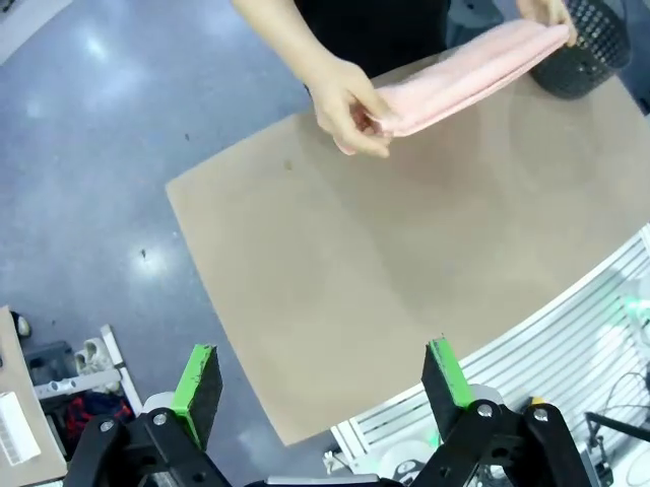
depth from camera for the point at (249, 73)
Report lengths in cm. Approx. 176.6 centimeters.
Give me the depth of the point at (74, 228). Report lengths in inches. Approx. 67.5 inches.
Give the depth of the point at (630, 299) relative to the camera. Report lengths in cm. Approx. 74.8 centimeters.
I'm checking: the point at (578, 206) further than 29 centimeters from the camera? Yep.
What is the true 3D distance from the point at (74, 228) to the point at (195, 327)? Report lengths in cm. Approx. 93.3 centimeters.
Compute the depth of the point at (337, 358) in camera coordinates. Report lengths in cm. Approx. 66.7 centimeters.
